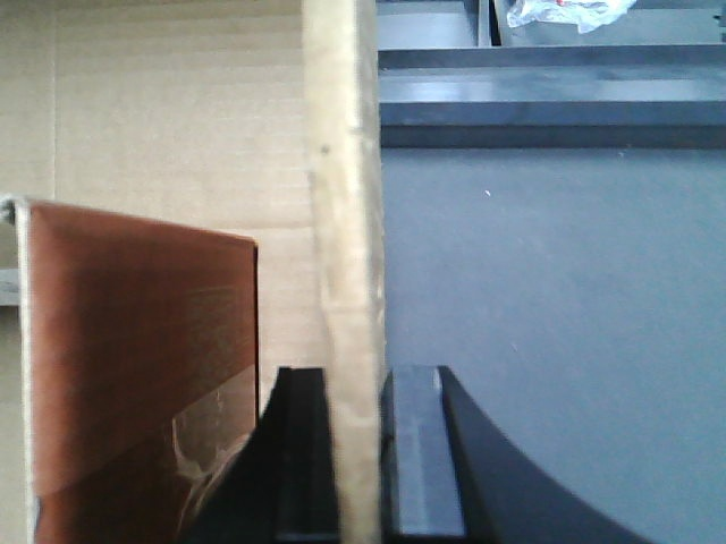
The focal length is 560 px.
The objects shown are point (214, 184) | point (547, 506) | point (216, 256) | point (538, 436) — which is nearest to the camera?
point (547, 506)

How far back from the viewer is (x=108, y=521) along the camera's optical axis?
0.428ft

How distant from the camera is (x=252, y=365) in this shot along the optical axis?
0.254m

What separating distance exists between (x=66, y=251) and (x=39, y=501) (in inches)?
1.94

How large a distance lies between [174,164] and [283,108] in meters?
0.060

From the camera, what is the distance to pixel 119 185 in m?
0.277

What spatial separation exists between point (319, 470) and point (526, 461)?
0.030 m

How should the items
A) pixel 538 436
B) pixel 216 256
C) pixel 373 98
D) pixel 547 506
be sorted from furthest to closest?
pixel 538 436 → pixel 216 256 → pixel 373 98 → pixel 547 506

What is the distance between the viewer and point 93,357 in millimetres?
120

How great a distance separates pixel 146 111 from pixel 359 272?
0.768 feet

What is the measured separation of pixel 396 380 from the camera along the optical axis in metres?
0.102

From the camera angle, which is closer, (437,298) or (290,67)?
(290,67)

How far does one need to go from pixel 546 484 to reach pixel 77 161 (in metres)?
0.273

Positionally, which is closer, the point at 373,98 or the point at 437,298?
the point at 373,98

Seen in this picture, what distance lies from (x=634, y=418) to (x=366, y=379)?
53.8 cm

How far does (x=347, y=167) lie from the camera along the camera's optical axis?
7.5cm

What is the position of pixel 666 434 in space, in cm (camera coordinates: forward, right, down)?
(51.7, 27.8, 16.6)

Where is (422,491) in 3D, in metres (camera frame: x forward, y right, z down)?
(0.078, 0.008, 0.033)

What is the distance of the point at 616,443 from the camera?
519mm

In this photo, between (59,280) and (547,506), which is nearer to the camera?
(547,506)

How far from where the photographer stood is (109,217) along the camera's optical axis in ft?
0.413

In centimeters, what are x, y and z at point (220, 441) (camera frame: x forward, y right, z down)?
(20.4, -5.1, 6.8)

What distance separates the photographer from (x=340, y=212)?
7.5 cm
